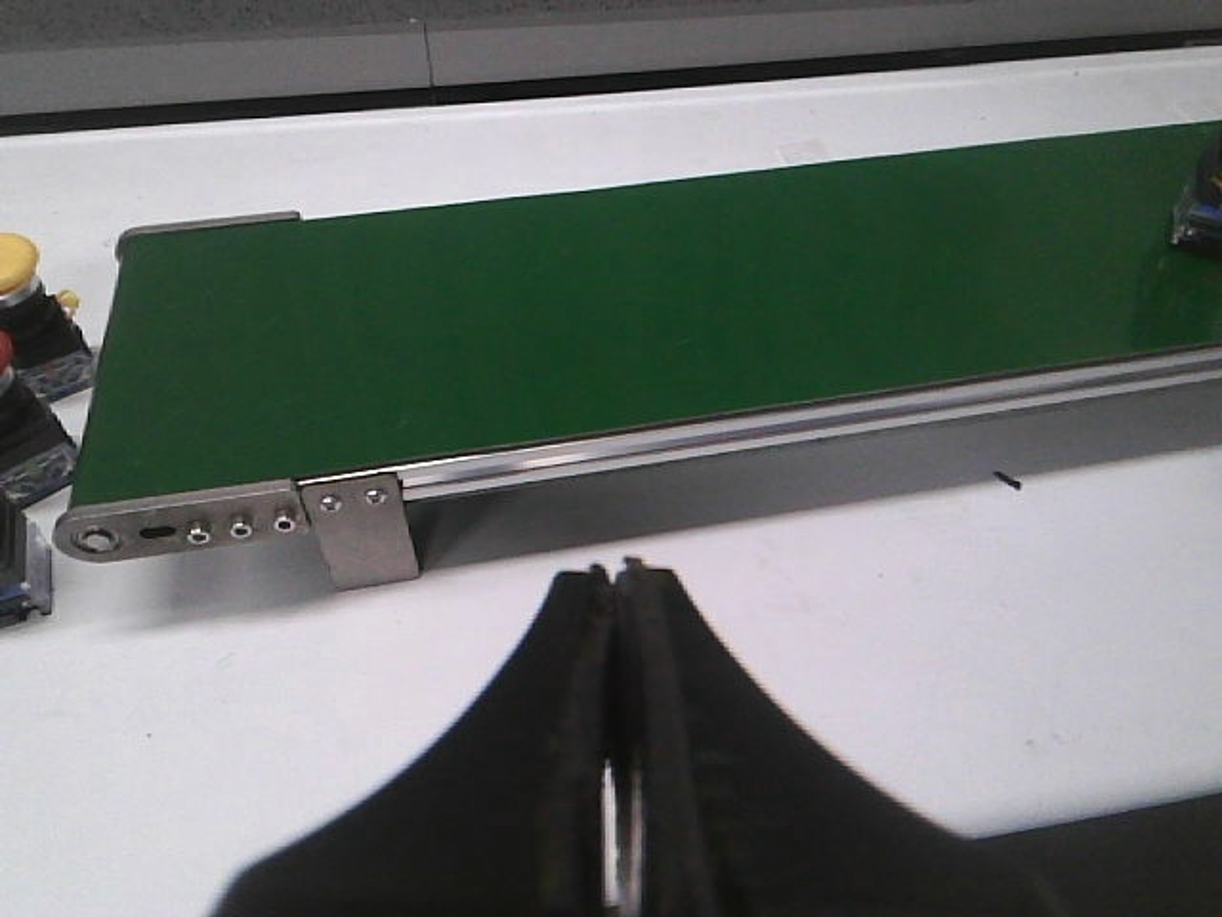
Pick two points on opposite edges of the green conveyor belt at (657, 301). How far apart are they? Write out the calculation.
True size: about 45.6 cm
Opposite edges: (97, 371), (1166, 239)
Size in pixels = sqrt((1166 - 97)^2 + (371 - 239)^2) = 1077 px
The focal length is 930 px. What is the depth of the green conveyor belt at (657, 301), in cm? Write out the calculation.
Depth = focal length * true size / size in pixels = 930 * 45.6 / 1077 = 39.4 cm
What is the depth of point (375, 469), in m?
0.334
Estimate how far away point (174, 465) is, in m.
0.332
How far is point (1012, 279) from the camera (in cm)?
40.7
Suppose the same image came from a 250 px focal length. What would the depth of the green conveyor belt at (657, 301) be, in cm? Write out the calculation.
Depth = focal length * true size / size in pixels = 250 * 45.6 / 1077 = 10.6 cm
